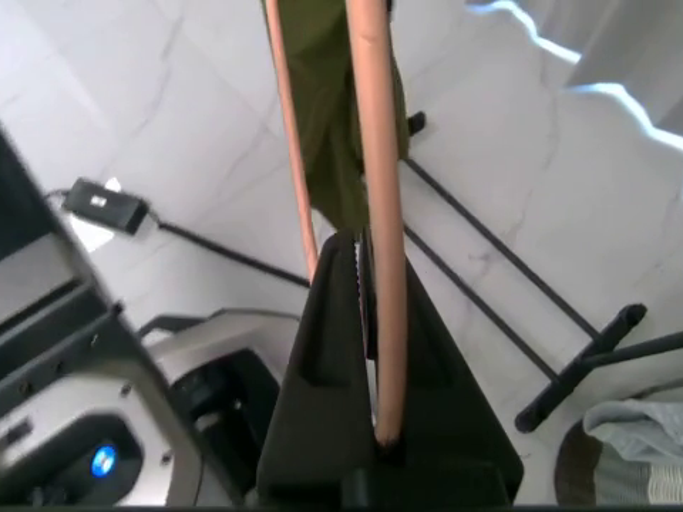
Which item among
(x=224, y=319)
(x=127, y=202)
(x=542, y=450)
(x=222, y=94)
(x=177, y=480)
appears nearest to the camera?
(x=177, y=480)

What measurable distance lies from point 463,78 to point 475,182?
1.120ft

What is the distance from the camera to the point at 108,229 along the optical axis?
3.783ft

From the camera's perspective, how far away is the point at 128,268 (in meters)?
1.12

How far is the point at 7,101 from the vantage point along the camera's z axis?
4.180 feet

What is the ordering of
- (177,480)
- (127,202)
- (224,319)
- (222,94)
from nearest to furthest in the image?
(177,480)
(224,319)
(127,202)
(222,94)

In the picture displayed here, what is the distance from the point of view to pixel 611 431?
65.6cm

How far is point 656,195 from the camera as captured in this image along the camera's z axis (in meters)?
1.20

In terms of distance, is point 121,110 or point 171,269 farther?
point 121,110

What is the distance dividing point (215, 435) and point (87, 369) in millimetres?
528

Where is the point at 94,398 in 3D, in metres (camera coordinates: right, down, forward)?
(-0.189, 0.110, 0.341)

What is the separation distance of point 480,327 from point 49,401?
3.045 ft

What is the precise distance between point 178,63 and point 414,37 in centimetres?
71.8

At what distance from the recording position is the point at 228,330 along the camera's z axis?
2.733 ft

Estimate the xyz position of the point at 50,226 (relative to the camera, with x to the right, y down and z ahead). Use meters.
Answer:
(-0.257, -0.026, 0.391)

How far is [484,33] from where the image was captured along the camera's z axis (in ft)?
4.58

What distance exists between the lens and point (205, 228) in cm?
116.8

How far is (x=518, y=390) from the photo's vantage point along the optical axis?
1.04m

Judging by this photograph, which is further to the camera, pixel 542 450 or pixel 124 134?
pixel 124 134

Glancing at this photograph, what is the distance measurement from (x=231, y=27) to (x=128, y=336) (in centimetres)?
131.4

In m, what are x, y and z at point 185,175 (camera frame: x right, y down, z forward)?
(-0.422, -0.218, 1.221)

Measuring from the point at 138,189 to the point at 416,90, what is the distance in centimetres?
82.1

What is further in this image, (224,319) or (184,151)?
(184,151)
